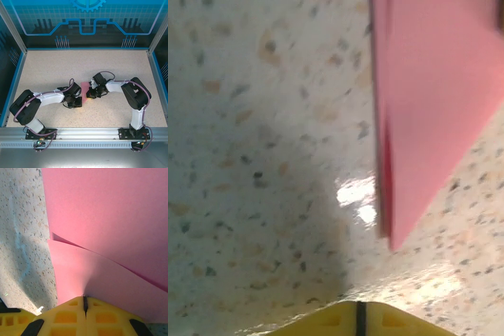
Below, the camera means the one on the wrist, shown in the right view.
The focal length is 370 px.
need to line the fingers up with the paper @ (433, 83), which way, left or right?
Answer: right
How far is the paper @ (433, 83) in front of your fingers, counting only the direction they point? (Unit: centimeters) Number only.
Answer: 1.7
